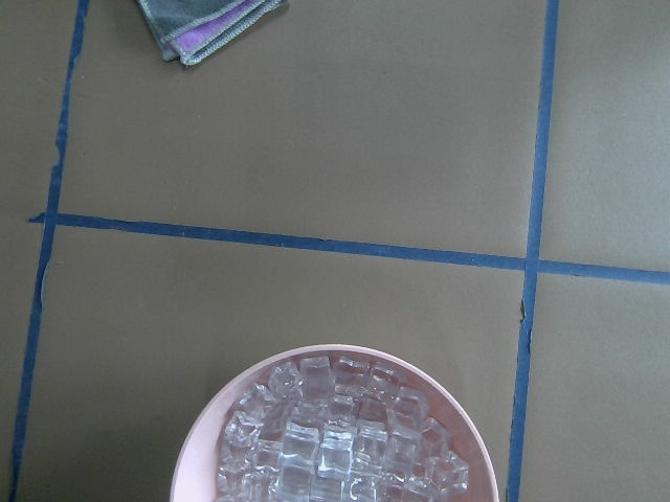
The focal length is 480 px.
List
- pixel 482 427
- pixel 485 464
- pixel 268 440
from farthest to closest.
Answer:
pixel 482 427 → pixel 268 440 → pixel 485 464

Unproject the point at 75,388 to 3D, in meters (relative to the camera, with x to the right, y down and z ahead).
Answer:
(-0.216, 0.115, 0.400)

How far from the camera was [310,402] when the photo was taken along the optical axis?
1.121ft

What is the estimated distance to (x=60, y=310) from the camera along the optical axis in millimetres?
405

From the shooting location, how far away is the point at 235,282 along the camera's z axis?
15.82 inches

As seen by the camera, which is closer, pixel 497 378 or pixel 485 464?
pixel 485 464

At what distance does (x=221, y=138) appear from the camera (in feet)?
1.34

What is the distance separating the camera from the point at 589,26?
1.332 ft

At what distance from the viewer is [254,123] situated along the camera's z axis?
410 mm

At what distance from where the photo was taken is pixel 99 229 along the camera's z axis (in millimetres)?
408

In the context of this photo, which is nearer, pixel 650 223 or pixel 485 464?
pixel 485 464

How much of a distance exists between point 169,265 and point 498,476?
0.32 meters

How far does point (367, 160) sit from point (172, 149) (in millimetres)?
166

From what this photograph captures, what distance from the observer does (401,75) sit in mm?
408

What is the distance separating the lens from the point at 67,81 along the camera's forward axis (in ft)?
1.37

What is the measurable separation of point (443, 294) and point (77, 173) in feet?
1.06

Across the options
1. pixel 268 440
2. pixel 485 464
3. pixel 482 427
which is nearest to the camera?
pixel 485 464

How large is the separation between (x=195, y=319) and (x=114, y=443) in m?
0.12

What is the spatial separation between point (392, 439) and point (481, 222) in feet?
0.61

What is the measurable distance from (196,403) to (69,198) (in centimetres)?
20.4

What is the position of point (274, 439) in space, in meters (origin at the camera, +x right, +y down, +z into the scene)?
(-0.043, 0.135, 0.342)

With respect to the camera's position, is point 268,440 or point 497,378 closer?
point 268,440

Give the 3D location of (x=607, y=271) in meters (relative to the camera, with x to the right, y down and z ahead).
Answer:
(0.221, 0.018, 0.394)
